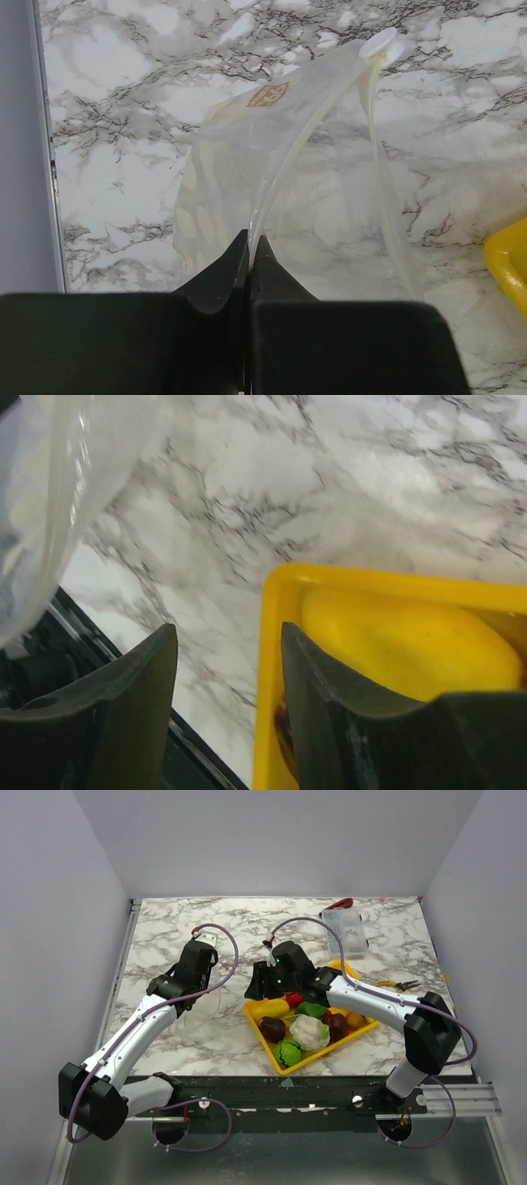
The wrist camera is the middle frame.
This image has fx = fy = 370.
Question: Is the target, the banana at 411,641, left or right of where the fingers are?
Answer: right

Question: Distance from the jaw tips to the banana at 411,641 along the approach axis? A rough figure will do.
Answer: 16 mm

